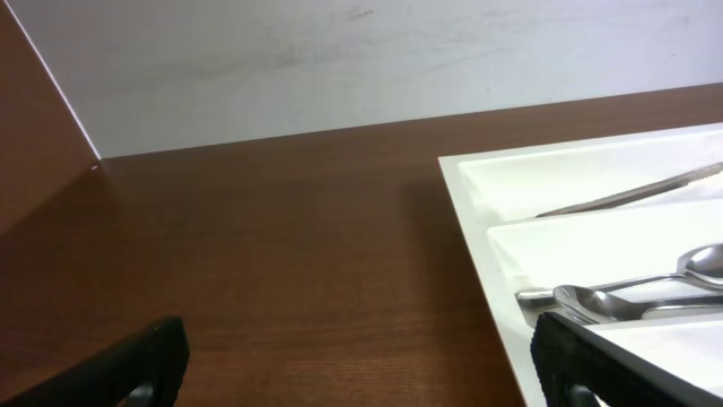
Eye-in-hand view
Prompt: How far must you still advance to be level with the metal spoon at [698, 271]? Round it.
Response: Around 16 cm to go.

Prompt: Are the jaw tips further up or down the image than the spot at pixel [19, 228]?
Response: In the image, the jaw tips appear further down.

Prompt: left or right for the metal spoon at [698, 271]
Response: I'd say right.

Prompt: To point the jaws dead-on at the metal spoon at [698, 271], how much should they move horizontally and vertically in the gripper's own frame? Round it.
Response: You'd move 26 cm right and 10 cm down.

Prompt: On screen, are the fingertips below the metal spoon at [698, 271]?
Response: Yes.

